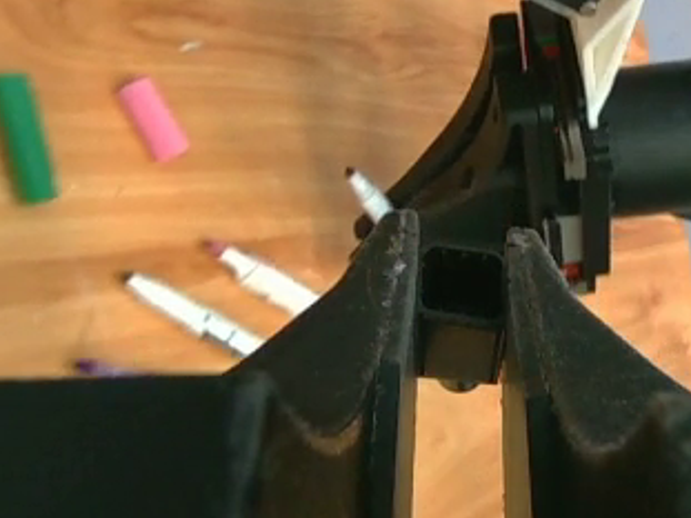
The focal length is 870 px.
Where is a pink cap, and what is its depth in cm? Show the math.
Location: (149, 114)
Edge pixels: (131, 80), (174, 156)
Size in pixels = sqrt((174 - 131)^2 + (156 - 80)^2) = 87 px
Real size ≈ 3.1 cm
Distance from the camera = focal length * real size / size in pixels = 870 * 3.1 / 87 = 31.0 cm
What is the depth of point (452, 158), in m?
0.332
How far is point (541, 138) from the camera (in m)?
0.287
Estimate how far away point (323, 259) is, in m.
0.381
